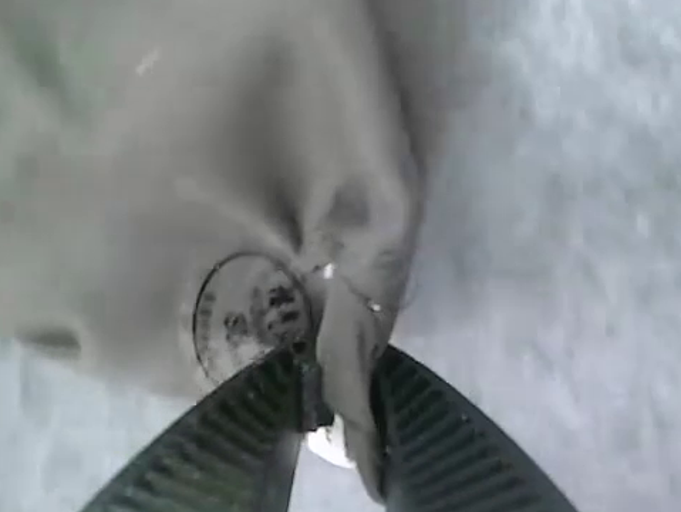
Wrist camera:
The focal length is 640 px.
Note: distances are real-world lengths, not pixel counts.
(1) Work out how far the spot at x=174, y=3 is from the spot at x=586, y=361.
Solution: about 126 millimetres
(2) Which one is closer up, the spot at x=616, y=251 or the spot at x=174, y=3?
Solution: the spot at x=174, y=3
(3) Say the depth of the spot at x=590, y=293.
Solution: about 154 millimetres
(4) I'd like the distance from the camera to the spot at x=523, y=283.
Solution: about 153 millimetres
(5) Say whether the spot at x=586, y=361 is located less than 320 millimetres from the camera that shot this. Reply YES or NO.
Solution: YES
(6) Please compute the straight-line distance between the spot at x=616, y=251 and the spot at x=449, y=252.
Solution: about 39 millimetres
